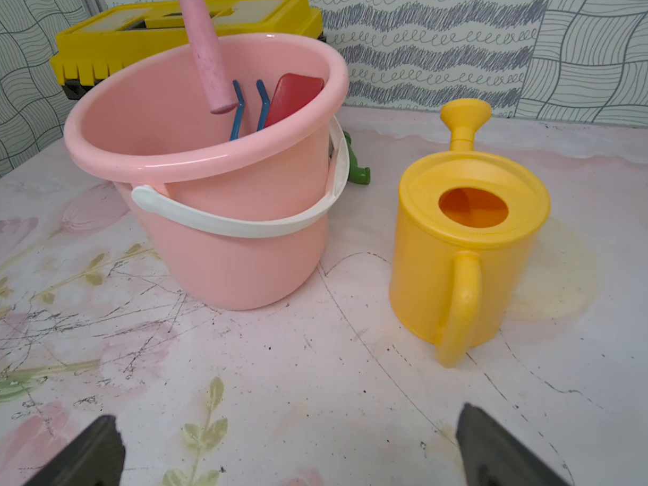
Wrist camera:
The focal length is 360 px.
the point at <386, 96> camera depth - 63 cm.
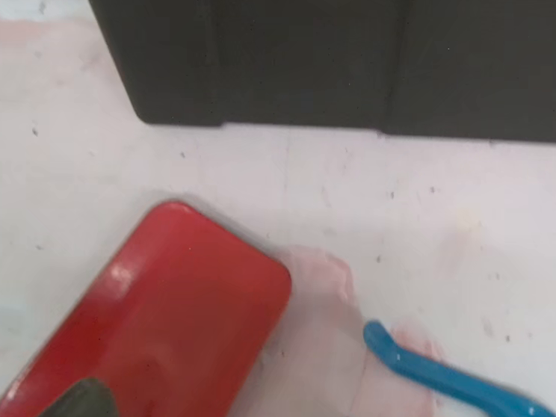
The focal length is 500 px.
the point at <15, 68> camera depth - 27 cm.
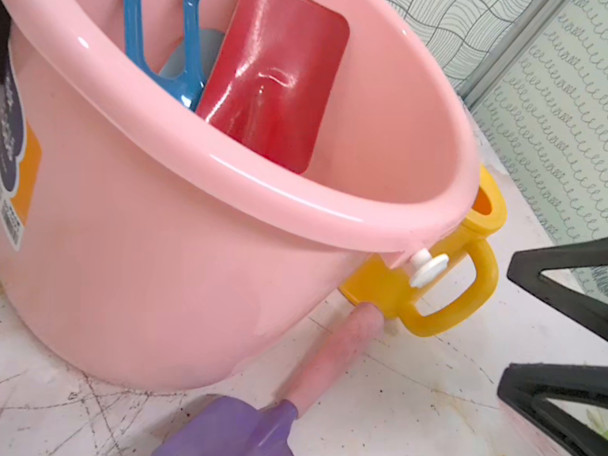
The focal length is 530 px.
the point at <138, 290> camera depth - 22 cm.
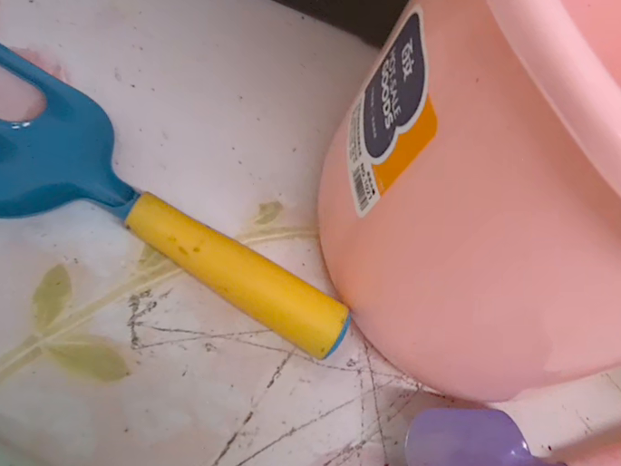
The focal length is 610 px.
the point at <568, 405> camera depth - 33 cm.
